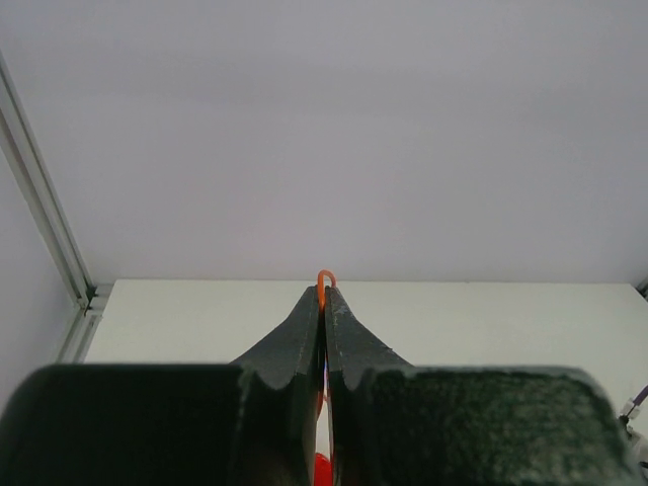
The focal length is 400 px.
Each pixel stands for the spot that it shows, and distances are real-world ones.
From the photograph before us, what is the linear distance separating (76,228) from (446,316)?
67.1 centimetres

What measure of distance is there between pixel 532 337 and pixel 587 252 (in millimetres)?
233

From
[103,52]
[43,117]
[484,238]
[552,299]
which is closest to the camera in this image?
[103,52]

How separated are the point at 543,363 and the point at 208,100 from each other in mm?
701

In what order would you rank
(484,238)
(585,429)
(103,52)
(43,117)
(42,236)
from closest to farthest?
(585,429) < (103,52) < (43,117) < (42,236) < (484,238)

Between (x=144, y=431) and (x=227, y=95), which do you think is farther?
(x=227, y=95)

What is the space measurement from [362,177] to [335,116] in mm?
114

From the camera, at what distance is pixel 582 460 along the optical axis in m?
0.029

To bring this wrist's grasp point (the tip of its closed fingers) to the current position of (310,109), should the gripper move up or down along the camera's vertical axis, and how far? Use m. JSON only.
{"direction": "up", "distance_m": 0.214}

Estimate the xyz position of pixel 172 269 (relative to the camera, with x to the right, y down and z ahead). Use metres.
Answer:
(-0.285, 0.038, 0.734)

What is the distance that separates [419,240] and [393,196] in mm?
119

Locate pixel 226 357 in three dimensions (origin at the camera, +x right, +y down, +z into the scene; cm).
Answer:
(-16.1, 17.4, 63.5)

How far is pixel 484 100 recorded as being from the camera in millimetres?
575

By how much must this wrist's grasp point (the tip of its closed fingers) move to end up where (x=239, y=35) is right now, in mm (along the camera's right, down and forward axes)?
(-106, -281, 339)

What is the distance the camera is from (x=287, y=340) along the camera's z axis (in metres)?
0.092

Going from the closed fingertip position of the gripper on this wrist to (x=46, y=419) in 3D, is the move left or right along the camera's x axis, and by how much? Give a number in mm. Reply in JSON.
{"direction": "left", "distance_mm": 20}

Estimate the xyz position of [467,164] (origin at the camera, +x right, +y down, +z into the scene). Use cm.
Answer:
(22.9, -13.8, 64.4)

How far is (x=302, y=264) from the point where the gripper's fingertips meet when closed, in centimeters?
60.9

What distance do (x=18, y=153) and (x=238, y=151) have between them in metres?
0.295

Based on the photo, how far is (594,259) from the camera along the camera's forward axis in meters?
0.832

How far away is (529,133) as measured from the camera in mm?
617

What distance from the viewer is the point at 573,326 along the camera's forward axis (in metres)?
0.779

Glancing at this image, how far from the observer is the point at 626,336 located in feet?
2.542

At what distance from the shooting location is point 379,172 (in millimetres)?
638

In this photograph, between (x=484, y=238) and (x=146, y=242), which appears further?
(x=484, y=238)

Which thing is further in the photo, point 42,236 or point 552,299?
point 552,299

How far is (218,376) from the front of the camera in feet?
0.109
